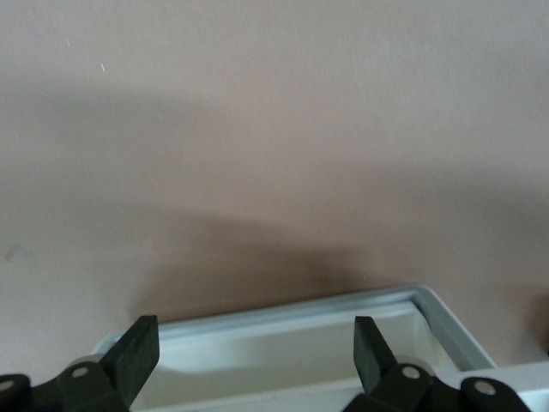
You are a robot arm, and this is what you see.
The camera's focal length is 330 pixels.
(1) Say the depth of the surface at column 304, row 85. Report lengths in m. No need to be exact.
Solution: 0.23
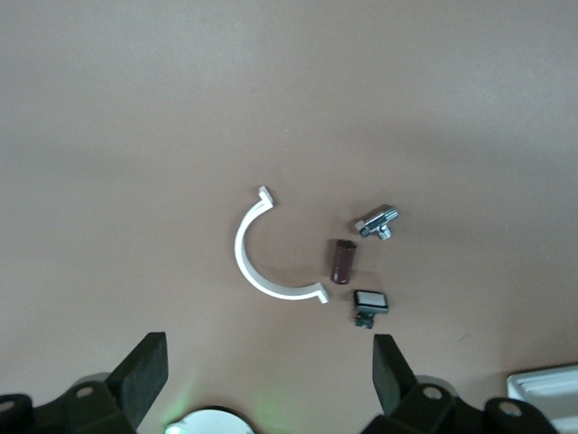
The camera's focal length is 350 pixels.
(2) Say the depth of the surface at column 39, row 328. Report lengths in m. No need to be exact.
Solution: 0.61
